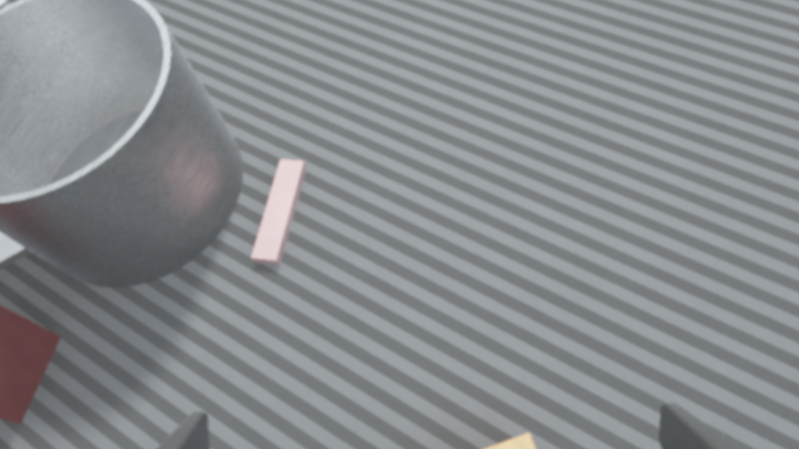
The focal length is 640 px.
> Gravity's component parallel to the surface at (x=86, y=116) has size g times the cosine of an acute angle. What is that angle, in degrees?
1
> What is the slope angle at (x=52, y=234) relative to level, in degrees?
90
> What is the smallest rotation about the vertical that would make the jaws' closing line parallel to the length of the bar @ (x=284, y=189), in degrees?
79
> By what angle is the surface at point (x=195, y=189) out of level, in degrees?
89
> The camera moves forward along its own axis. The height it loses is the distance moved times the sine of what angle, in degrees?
61
